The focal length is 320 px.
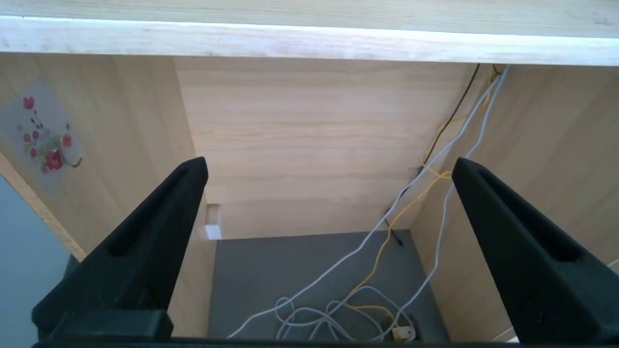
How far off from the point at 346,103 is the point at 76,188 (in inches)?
23.57

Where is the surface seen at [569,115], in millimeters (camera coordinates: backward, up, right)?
(-577, 128, 488)

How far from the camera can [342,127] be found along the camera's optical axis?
817 mm

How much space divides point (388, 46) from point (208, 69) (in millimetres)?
546

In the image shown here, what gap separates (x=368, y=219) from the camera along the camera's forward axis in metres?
1.15

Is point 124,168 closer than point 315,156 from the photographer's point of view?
Yes

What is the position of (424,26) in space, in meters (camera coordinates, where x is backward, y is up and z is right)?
(-0.187, 0.094, 0.071)

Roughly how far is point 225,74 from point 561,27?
1.927ft

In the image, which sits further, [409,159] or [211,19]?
[409,159]

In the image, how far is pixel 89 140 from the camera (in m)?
0.32

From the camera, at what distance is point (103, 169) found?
0.35 m

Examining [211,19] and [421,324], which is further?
[421,324]

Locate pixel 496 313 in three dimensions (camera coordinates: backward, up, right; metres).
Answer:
(-0.789, -0.324, 0.478)

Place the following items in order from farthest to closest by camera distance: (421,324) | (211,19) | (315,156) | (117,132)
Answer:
(421,324) → (315,156) → (117,132) → (211,19)

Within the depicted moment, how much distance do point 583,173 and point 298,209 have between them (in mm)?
721

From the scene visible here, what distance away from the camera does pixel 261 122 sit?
2.517ft

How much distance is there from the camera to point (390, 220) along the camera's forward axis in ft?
3.79

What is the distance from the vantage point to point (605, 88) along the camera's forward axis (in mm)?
518

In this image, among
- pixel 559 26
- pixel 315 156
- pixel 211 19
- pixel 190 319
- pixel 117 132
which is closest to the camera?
pixel 211 19

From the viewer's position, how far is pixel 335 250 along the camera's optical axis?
112.1 centimetres

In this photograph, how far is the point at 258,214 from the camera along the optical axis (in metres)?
1.03

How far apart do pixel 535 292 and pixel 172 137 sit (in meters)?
0.62

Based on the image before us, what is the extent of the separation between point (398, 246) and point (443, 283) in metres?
0.20
